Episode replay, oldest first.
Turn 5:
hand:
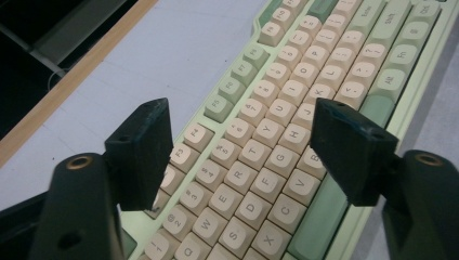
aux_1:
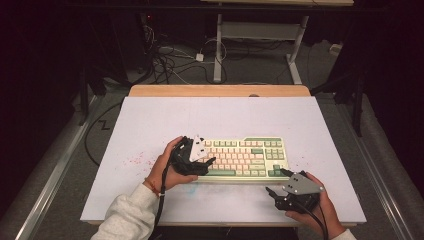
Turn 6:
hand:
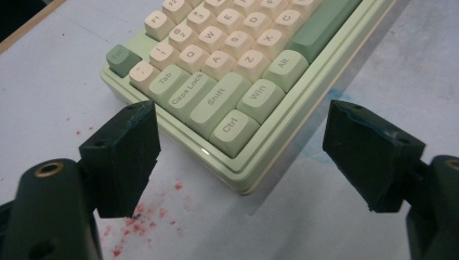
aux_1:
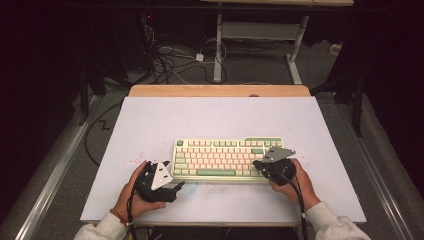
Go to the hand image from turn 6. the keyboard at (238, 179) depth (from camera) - 4.6 in.
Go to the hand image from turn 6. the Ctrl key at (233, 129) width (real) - 0.8 in.
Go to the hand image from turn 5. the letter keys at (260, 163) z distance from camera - 6.3 in.
